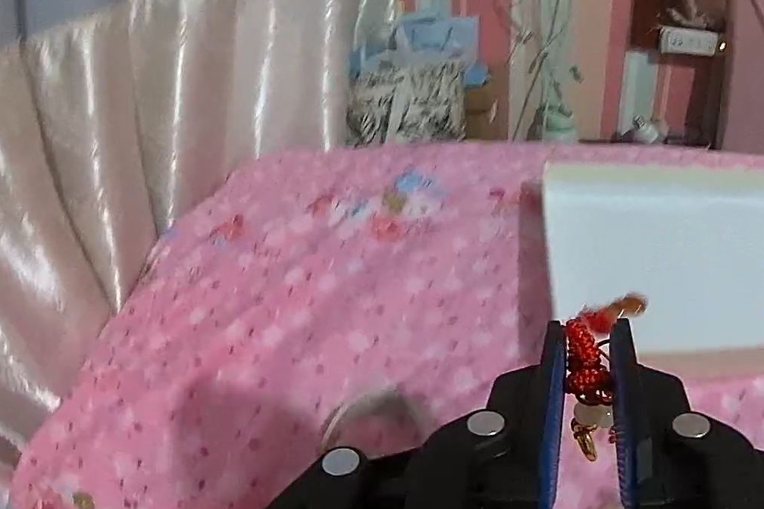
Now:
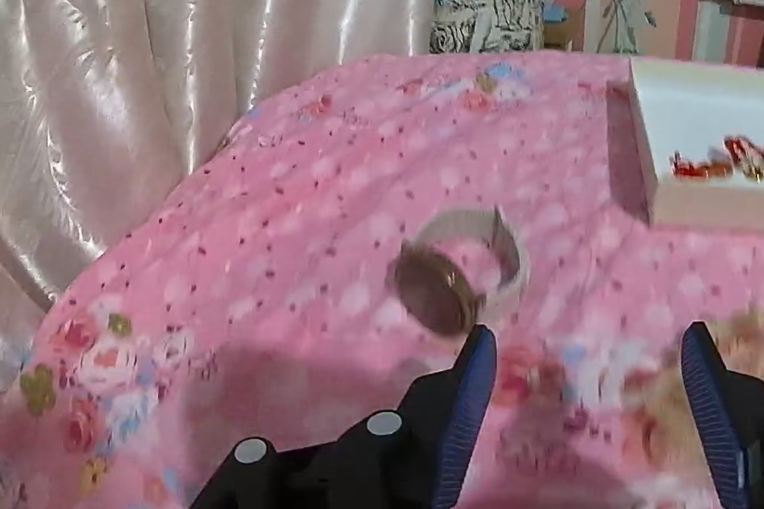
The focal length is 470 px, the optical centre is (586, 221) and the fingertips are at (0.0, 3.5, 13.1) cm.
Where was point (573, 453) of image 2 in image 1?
out of view
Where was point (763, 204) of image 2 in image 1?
[671, 362]
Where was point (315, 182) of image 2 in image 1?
[230, 349]
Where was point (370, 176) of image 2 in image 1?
[283, 329]
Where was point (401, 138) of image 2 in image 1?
[310, 284]
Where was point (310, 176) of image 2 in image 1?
[224, 342]
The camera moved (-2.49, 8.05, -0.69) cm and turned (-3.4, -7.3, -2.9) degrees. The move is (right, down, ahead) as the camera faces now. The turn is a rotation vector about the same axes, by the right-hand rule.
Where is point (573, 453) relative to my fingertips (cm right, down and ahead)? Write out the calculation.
Match in image 1: out of view, so can't triangulate
Depth: about 15.7 cm
Right of the camera: about -0.5 cm
Down from the camera: about 8.5 cm
Offset = (right, down, depth) - fingertips = (-0.5, 8.5, 15.7) - (0.0, 3.5, 13.1) = (-0.5, 5.0, 2.6) cm
Would the fingertips close on that exact spot? no
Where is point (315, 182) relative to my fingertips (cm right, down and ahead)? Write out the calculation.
Match in image 1: (230, 349)
Lens distortion: too large to triangulate
Depth: about 26.8 cm
Right of the camera: about -17.6 cm
Down from the camera: about -2.5 cm
Offset = (right, down, depth) - fingertips = (-17.6, -2.5, 26.8) - (0.0, 3.5, 13.1) = (-17.6, -6.0, 13.7) cm
Would the fingertips close on that exact spot? no
